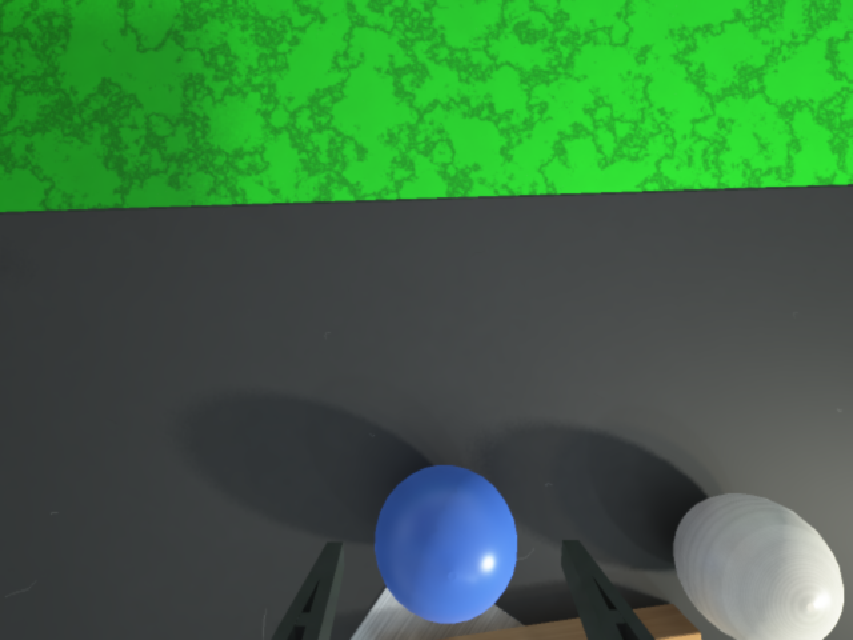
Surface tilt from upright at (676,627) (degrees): 0 deg
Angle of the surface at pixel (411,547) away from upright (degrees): 54 deg
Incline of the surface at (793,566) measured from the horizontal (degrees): 26 deg
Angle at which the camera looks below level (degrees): 87 deg
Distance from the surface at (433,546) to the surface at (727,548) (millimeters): 134 mm
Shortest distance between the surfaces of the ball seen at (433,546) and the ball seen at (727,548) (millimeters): 84 mm
